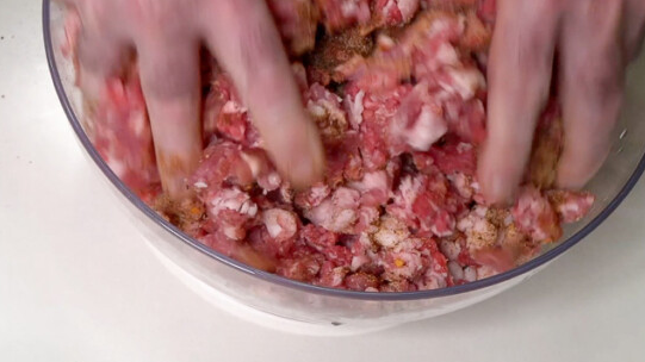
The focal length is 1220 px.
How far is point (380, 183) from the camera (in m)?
0.483
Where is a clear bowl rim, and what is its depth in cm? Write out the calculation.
Position in the image: (349, 292)
Opposite edges: (51, 73), (638, 180)
Size in the image = sqrt((638 - 51)^2 + (180 - 73)^2) = 597 px
True size ≈ 23.0 cm
Distance = focal length * true size / size in the image = 1220 * 23.0 / 597 = 47.0 cm
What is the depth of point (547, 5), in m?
0.461
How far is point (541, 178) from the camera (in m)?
0.494
